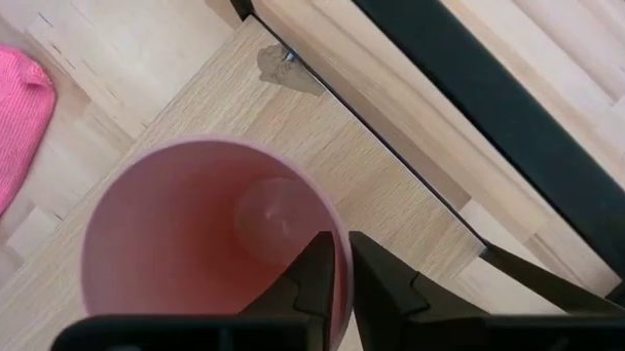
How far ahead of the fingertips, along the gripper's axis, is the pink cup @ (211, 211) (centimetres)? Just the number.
5.5

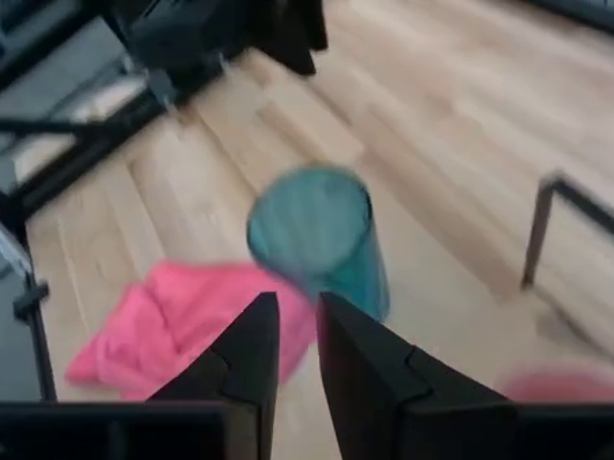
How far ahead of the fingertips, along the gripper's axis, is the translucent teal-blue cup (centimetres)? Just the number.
19.8

